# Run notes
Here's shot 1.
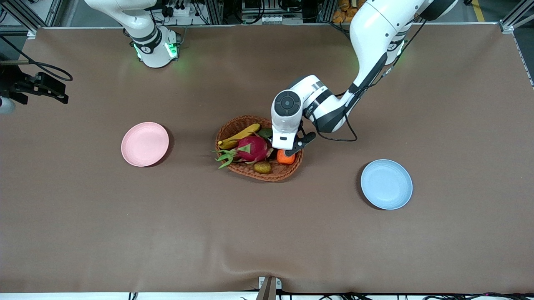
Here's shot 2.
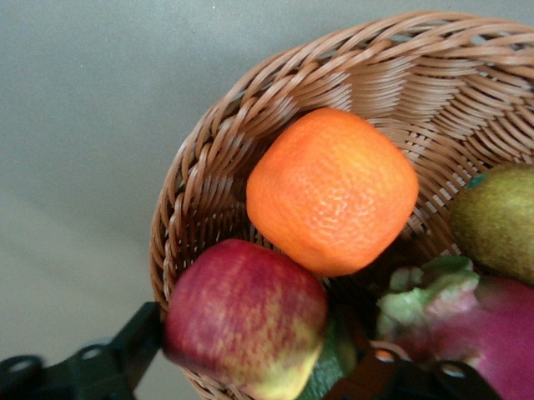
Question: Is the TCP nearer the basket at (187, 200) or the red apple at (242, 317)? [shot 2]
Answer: Looks like the red apple.

